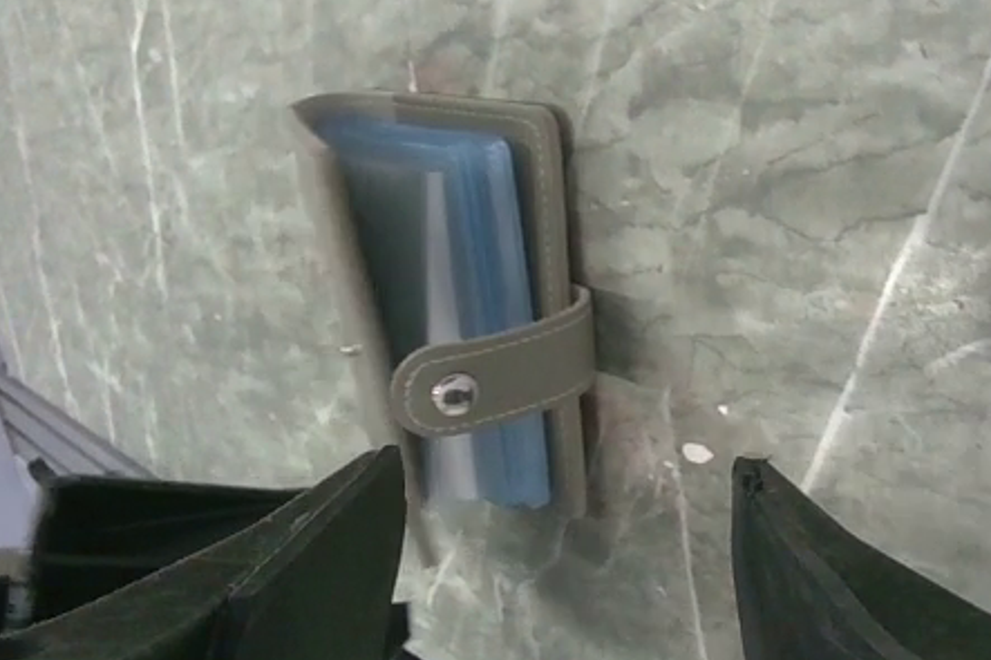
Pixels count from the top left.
What lateral offset separates the card holder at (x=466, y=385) from the gripper's fingertips? 2.2 cm to the left
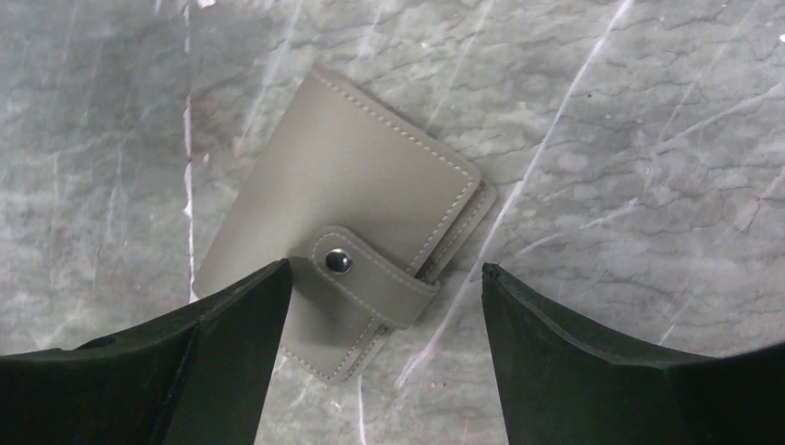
What lateral offset separates the taupe-grey card holder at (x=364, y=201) from the gripper's fingertips? 0.7 cm to the left
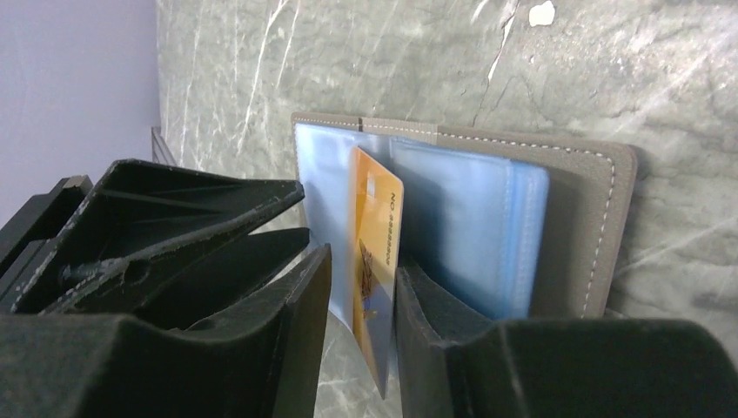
What lateral offset separates the taupe-grey card holder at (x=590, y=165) from the gripper's fingertips? 6.0 cm to the right
